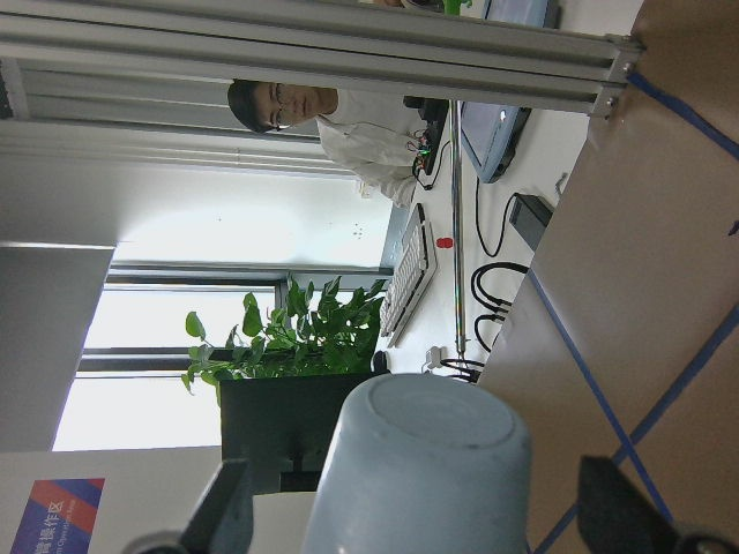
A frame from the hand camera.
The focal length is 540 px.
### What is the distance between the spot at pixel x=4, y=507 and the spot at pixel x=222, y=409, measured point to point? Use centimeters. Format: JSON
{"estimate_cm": 199.1}

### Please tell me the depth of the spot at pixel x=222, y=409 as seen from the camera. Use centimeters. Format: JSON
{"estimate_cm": 99.8}

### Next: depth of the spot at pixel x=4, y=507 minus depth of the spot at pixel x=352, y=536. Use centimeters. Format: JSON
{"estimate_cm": 216.2}

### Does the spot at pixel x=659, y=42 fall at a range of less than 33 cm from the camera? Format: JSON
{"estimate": false}

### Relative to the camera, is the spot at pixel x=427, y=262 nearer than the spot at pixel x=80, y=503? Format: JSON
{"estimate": true}

